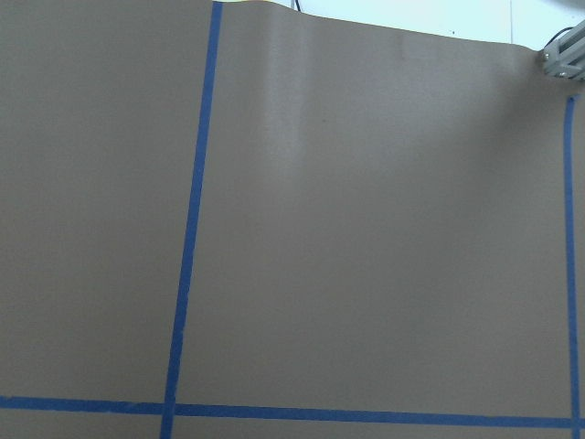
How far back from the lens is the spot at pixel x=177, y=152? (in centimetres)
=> 41.0 cm
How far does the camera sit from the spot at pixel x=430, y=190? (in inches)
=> 17.3 in
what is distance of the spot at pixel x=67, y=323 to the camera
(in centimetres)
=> 37.2 cm
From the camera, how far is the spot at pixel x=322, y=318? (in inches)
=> 15.9 in
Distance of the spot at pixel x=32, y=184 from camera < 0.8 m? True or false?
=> true
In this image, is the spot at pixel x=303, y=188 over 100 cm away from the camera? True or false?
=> false
